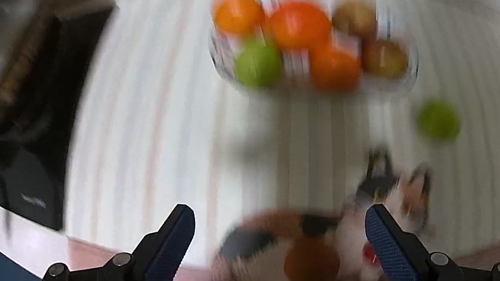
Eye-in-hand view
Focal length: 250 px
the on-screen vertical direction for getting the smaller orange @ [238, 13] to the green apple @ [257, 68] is down
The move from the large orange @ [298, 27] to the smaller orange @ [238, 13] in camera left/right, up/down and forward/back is 0.069 meters left, 0.022 meters up and 0.006 meters forward.
